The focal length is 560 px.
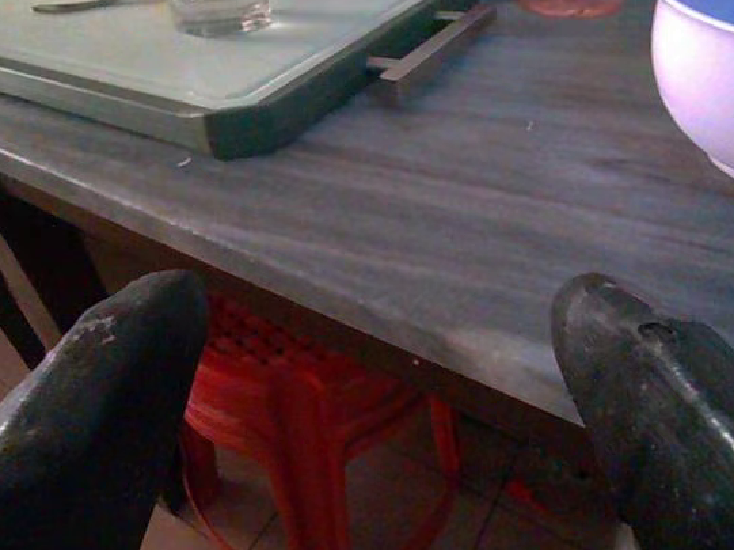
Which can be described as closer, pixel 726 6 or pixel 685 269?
pixel 685 269

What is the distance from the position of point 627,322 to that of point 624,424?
1.4cm

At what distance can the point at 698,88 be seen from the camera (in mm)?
190

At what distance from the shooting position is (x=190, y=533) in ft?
2.70

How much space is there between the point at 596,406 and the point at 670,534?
21 mm

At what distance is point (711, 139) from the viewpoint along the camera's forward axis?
0.651ft

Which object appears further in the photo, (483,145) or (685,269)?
(483,145)

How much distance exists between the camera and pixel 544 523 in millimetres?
829

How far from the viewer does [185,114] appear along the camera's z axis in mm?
231

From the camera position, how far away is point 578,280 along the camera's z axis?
9.7cm

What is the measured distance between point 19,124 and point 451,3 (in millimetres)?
275

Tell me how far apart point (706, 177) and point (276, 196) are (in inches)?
6.68

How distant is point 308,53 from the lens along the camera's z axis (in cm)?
28.0

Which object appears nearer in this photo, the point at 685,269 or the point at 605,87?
the point at 685,269

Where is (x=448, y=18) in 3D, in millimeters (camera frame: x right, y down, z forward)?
(51, -162, 348)

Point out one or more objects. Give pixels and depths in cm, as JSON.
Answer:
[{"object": "red stool", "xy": [318, 447], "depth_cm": 52.8}]

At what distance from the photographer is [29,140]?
0.26 metres

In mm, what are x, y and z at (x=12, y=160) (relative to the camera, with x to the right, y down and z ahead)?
(-164, -53, 250)
